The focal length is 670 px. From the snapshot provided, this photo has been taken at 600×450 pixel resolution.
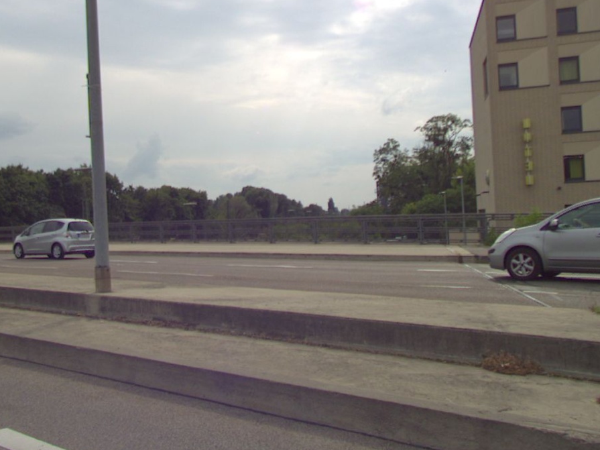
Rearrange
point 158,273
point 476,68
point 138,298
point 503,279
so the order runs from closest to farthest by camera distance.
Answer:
point 138,298 < point 503,279 < point 158,273 < point 476,68

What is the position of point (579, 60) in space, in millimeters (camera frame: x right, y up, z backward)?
(15636, 9120, -40271)

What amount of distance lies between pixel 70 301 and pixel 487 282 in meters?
7.24

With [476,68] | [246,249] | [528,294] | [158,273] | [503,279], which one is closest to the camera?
[528,294]

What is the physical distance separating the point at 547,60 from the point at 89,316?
37527 mm

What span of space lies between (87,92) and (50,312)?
3008 mm

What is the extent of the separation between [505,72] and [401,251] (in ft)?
89.7

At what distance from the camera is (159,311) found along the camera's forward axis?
789cm

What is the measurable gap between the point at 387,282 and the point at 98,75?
686cm

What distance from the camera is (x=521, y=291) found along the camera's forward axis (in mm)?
10786

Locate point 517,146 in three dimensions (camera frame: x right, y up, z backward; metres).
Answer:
(12.42, 4.46, -40.78)

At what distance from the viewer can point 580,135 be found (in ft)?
132

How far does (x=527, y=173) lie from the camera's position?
40.7 m

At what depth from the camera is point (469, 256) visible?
18899 mm

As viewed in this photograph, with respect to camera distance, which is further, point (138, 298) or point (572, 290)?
point (572, 290)

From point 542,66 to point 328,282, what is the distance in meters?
31.9

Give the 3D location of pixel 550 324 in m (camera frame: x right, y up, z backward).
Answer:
(2.05, -0.80, -5.93)

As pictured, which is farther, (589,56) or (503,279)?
(589,56)

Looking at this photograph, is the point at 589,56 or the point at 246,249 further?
the point at 589,56

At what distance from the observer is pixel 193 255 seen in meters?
24.7

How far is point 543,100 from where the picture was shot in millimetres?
40552

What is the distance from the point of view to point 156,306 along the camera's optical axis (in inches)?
312

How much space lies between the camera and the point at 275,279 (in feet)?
46.4
